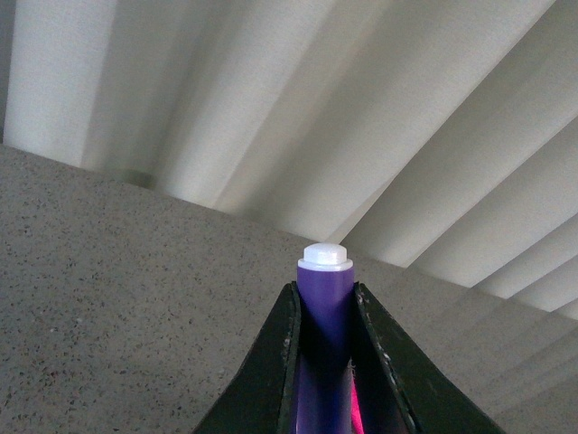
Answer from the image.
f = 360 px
Which one is less deep in the scene, the purple pen near (325, 312) or pixel (531, 255)?

purple pen near (325, 312)

Of the two, pixel (432, 252) and pixel (257, 133), which is closest to the camera?

pixel (257, 133)

i need the depth for pixel (561, 389)
Answer in cm. Number only.

56.0

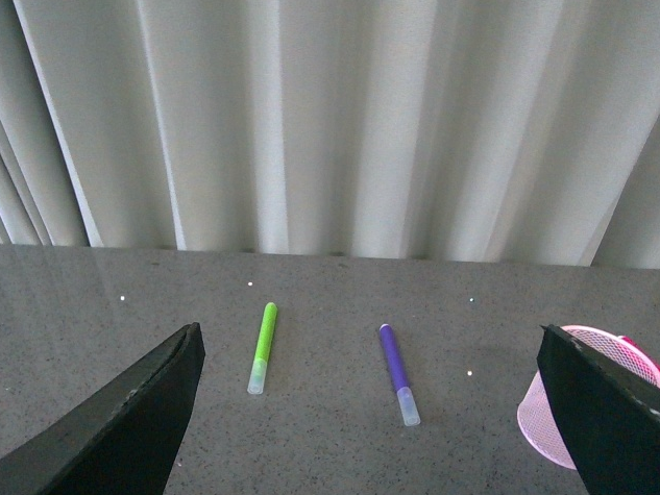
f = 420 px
Which one is less deep in the scene, the green pen near (264, 347) or pixel (62, 174)?

green pen near (264, 347)

i need the depth for pixel (587, 122)
Answer in cm. Number only.

57.5

